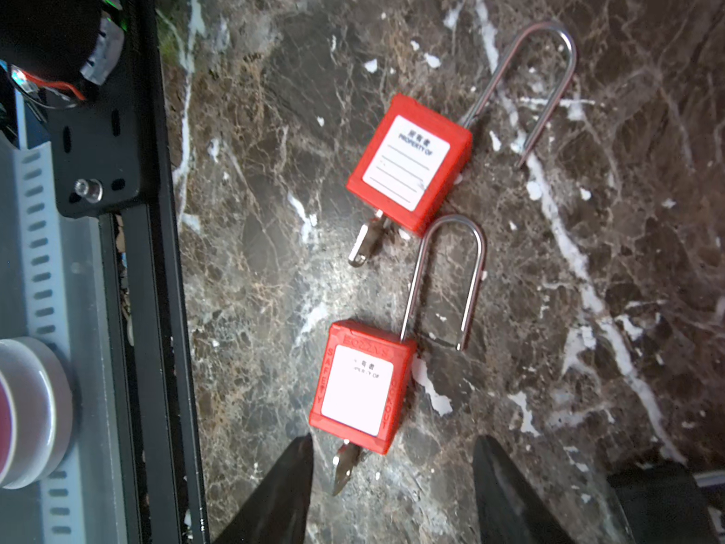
Query: Is the red padlock at (417, 152)'s pixel column index in the image lower than the black padlock at (662, 502)'s?
Options: no | yes
Result: yes
Query: Coming at the black padlock at (662, 502) from the same side as the red padlock at (417, 152): is that the right or left in the camera image?
Options: left | right
Result: left
